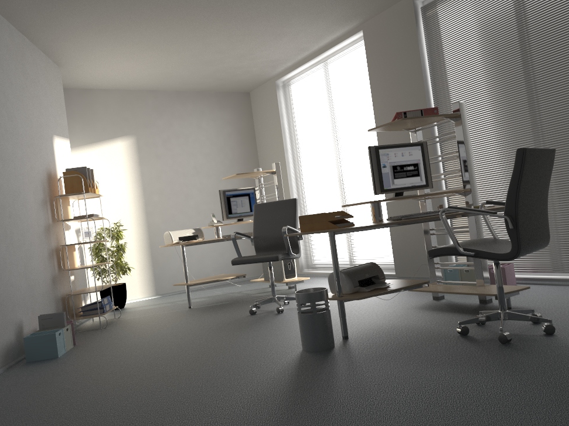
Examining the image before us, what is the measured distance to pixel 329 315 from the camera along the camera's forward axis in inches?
128

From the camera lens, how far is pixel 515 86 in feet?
15.1

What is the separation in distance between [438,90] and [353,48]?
1490 millimetres

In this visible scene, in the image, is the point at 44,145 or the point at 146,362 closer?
the point at 146,362

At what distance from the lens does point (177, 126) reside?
7740 millimetres

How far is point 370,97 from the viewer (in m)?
6.33

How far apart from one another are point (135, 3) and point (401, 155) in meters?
2.81

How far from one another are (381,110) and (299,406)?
14.1 ft

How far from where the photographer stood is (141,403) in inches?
103

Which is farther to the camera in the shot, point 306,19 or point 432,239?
point 306,19

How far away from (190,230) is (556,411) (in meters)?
4.69

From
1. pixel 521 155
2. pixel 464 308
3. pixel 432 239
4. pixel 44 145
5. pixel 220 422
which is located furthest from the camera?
pixel 44 145

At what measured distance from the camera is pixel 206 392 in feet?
8.78

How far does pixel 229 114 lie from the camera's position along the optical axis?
822 centimetres

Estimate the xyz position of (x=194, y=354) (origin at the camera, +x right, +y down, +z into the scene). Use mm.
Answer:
(-614, 970, 3555)

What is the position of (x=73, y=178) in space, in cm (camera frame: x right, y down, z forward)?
(-219, -36, 537)

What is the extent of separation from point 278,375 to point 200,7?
3.72 metres

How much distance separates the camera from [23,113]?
16.0 feet

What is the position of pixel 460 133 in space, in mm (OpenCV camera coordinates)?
(1356, -617, 4022)

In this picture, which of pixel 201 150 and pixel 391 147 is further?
pixel 201 150

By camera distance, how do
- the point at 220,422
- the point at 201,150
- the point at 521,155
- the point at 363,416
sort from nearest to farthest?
the point at 363,416 < the point at 220,422 < the point at 521,155 < the point at 201,150

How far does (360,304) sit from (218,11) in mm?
3174

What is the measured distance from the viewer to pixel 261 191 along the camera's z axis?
6.78 metres
